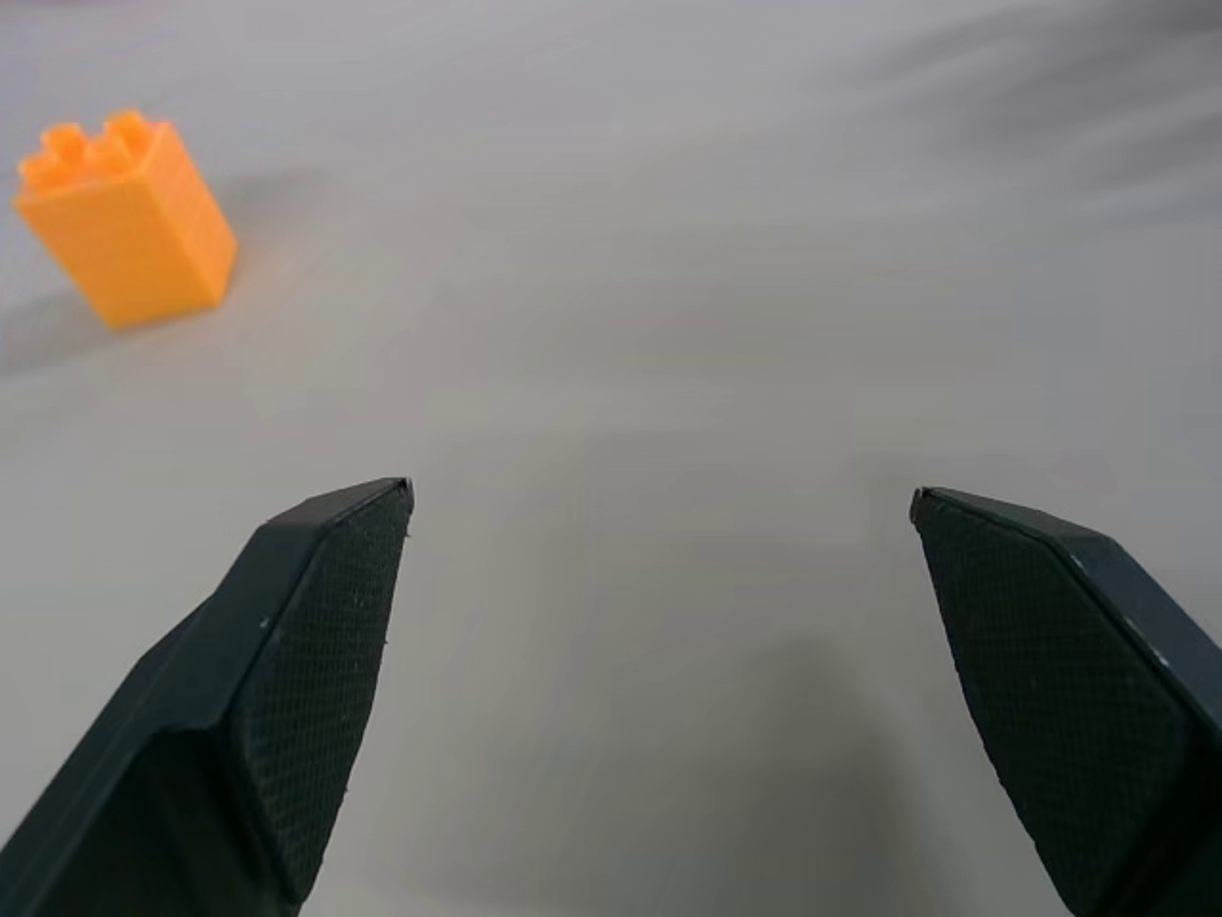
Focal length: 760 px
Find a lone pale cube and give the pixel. lone pale cube not visible
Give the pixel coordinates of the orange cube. (126,214)
